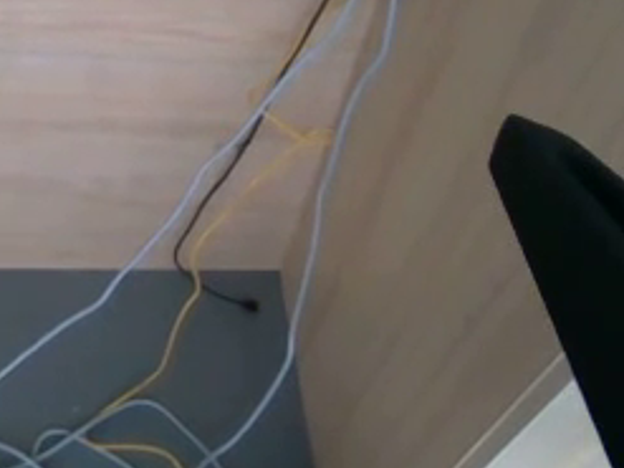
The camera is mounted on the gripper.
In this image, the depth of pixel (486, 436) is roughly 75.4 cm.
When pixel (546, 375) and pixel (104, 289) are compared by distance to the camera, the closer is pixel (546, 375).
In camera coordinates, pixel (89, 307) has a depth of 119.0 cm.
Pixel (11, 309) sits 116.1 cm from the camera.
Pixel (486, 436) and pixel (104, 261) are 65.6 cm apart.
